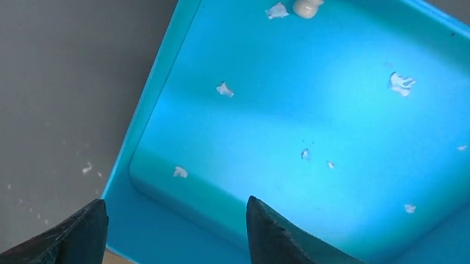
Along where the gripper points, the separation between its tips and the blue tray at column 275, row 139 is 6.2 centimeters.
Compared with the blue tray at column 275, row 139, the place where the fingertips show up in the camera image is lower.
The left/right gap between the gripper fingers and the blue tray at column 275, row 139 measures 5.7 centimeters to the right.
